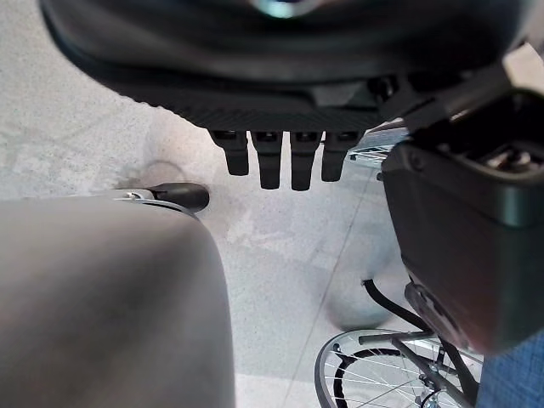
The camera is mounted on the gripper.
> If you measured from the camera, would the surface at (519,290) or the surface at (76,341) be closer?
the surface at (519,290)
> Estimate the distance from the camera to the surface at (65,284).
about 11.7cm
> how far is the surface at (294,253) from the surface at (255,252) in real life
about 10.2cm
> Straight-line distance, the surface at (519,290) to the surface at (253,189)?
about 58.0cm
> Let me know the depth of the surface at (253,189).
about 61.5cm
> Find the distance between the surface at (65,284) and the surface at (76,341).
about 2.9cm
